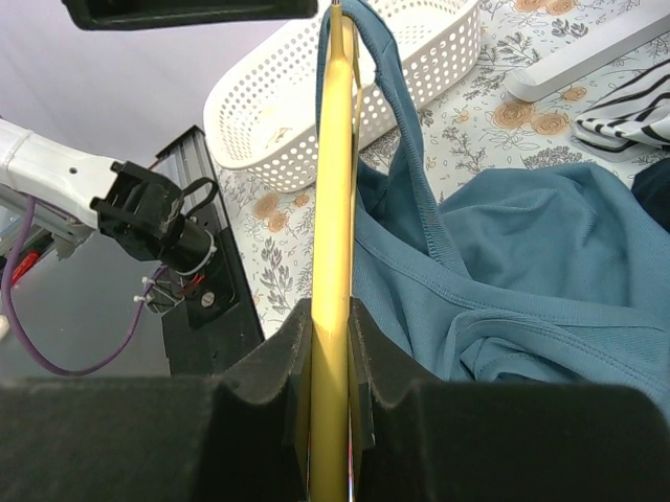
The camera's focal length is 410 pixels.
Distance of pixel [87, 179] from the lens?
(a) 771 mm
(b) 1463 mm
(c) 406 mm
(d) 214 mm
(c) 406 mm
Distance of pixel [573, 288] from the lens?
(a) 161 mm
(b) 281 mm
(b) 281 mm
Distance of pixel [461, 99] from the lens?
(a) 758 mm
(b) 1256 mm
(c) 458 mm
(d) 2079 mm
(c) 458 mm
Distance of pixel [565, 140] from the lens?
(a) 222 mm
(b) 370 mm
(b) 370 mm
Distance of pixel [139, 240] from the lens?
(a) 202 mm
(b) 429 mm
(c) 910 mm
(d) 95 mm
(b) 429 mm
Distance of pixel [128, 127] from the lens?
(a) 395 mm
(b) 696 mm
(b) 696 mm
